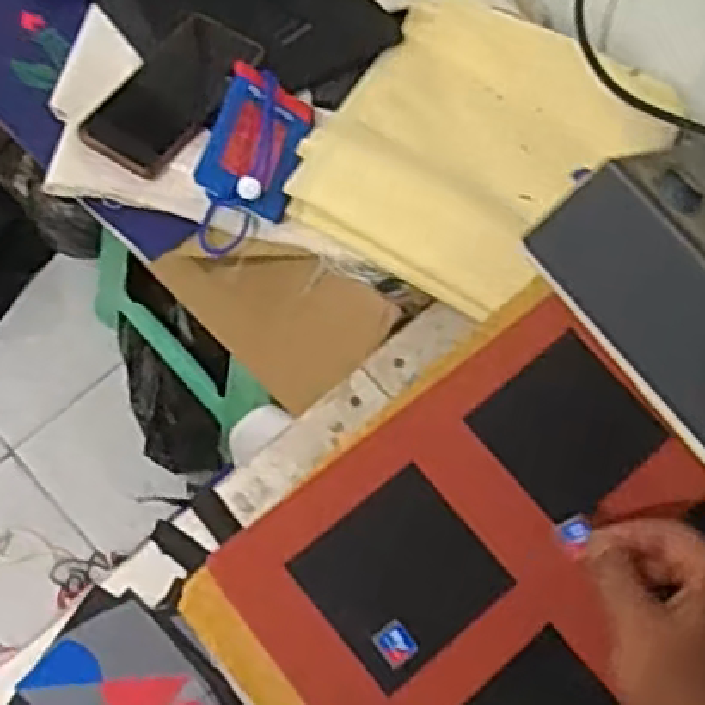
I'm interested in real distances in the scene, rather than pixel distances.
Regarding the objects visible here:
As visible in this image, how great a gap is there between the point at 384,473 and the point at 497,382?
9.3 cm

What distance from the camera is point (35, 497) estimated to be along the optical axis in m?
1.264

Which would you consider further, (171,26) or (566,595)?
(171,26)

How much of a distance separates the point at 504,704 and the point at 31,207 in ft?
3.309

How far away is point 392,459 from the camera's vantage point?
1.877 feet

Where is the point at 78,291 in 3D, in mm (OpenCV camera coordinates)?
(-403, -89, 1371)

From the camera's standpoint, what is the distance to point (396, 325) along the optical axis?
76.5cm

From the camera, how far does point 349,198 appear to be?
2.494ft

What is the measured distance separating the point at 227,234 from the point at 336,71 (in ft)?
0.653

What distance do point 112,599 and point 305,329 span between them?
0.265 m

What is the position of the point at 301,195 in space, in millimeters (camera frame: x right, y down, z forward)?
(-42, -123, 750)

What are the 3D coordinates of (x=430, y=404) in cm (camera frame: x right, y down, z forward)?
(4.6, 3.2, 59.0)

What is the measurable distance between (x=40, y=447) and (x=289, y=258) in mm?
678

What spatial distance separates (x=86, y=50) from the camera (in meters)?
0.797

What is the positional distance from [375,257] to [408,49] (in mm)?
217

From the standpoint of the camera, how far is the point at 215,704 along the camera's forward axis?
641mm

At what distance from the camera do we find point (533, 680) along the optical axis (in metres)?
0.540

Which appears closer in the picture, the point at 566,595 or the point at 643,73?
the point at 566,595

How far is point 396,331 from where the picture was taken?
765 millimetres

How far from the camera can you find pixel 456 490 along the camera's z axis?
1.876 ft
